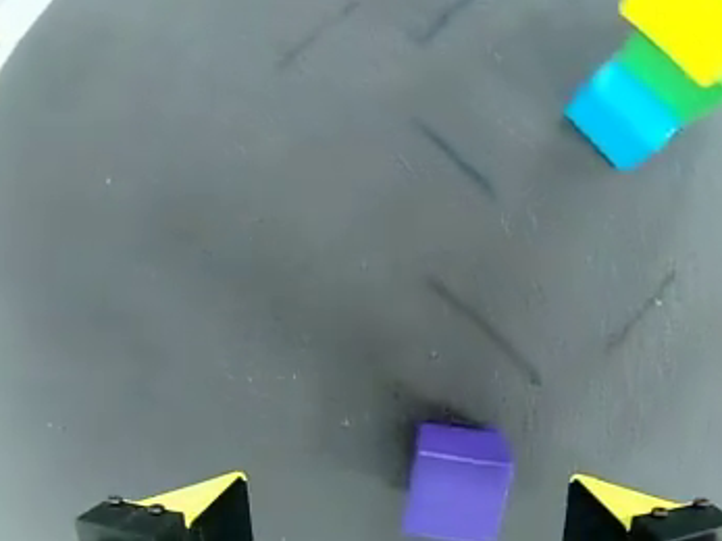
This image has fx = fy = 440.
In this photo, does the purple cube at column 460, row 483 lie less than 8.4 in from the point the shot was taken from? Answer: yep
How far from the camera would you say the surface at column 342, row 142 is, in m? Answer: 0.15 m
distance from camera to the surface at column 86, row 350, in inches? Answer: 7 in
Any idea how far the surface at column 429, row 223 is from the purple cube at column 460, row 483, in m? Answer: 0.09 m
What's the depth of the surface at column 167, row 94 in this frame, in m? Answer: 0.17 m
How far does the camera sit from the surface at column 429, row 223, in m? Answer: 0.15 m
